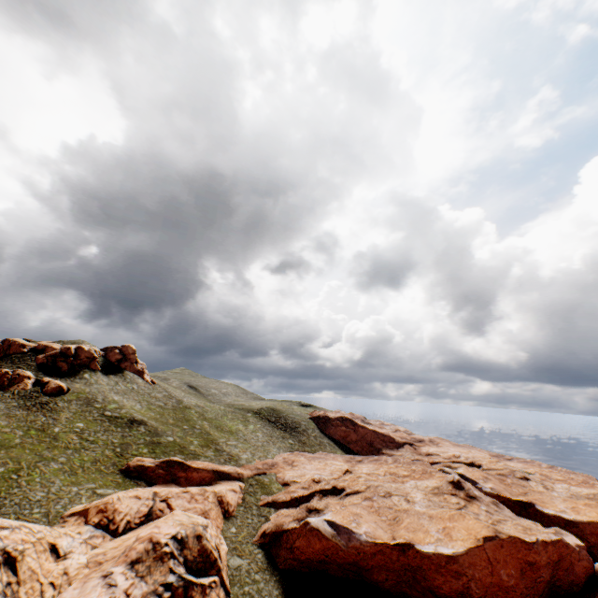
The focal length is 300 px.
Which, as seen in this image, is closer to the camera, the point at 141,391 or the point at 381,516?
the point at 381,516

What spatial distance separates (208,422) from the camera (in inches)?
2628

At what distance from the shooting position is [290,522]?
36750 mm

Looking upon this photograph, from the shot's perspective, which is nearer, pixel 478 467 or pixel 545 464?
pixel 478 467

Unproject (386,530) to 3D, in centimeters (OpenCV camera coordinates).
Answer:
(1066, 2821, 3647)

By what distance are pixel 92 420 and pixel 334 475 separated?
43.5 metres

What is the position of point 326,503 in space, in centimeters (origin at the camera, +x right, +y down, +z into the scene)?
(359, 2659, 3894)

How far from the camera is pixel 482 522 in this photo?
36594mm

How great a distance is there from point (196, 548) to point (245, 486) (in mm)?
19755

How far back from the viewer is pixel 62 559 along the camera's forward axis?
26172 millimetres

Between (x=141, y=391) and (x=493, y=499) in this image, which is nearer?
(x=493, y=499)

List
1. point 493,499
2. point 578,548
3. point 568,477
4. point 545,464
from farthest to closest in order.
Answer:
point 545,464
point 568,477
point 493,499
point 578,548

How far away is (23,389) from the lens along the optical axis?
53.6 meters

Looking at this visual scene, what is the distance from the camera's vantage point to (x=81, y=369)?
211 feet

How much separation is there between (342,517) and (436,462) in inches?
1792

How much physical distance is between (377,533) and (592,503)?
1847 inches

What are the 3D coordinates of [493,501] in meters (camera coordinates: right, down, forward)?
(31.70, 32.92, 48.66)

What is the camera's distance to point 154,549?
25859mm

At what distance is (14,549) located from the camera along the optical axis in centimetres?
2256

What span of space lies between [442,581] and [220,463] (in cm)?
3507

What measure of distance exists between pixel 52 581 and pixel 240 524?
68.1 ft

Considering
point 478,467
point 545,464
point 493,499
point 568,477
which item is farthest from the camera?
point 545,464

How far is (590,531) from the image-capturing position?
45844mm
